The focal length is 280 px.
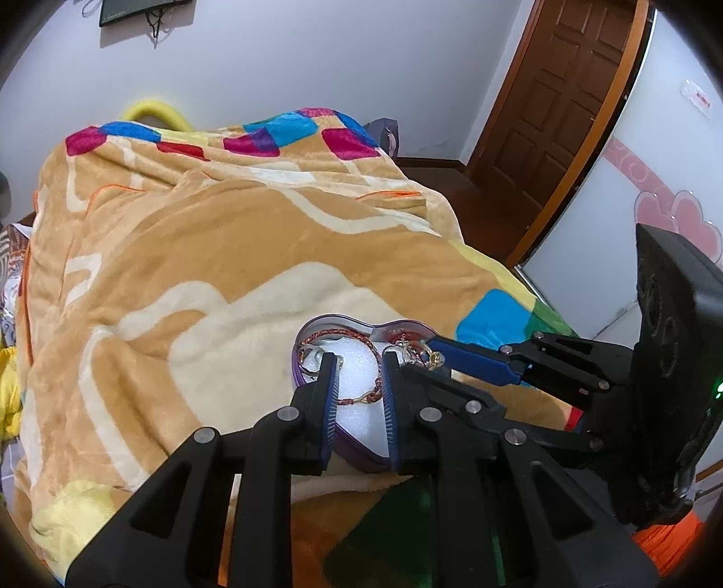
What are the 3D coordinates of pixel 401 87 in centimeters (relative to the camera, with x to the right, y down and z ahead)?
(22.6, -115.3, 124.7)

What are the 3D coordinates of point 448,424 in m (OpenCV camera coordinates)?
(0.025, 0.039, 0.072)

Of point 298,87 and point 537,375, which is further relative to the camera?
point 298,87

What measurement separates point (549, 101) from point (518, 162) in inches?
20.36

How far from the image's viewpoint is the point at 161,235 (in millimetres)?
191

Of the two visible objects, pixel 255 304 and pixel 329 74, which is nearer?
pixel 255 304

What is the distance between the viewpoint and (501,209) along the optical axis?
1776 mm

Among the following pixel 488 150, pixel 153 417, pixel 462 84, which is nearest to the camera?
pixel 153 417

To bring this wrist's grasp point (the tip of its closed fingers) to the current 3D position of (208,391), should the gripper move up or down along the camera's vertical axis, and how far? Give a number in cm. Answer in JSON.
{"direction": "down", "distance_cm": 2.9}

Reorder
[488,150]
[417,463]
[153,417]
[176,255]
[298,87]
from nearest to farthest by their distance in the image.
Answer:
1. [417,463]
2. [153,417]
3. [176,255]
4. [298,87]
5. [488,150]

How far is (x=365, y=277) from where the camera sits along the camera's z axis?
247 mm

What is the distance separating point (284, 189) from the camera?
0.913 feet

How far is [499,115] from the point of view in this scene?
1.50 metres

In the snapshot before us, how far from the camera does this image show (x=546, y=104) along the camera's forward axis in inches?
45.42

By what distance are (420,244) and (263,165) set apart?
1.215 ft

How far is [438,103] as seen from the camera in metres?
1.44

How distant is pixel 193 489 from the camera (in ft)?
0.14

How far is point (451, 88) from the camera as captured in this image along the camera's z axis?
137.2 cm

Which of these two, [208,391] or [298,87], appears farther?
[298,87]

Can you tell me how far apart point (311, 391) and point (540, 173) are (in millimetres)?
1931

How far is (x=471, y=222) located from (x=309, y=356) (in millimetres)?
1608

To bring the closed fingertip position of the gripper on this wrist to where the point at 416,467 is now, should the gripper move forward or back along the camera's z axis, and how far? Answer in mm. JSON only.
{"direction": "back", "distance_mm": 65}

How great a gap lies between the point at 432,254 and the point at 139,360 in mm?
286

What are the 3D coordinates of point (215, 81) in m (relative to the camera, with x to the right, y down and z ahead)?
(-0.620, -0.891, 0.802)

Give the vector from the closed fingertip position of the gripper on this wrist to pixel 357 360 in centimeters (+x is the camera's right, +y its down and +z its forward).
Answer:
(-0.2, 1.0, 4.9)

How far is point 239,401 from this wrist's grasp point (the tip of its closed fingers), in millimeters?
88

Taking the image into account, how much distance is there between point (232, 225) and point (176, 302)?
82 millimetres
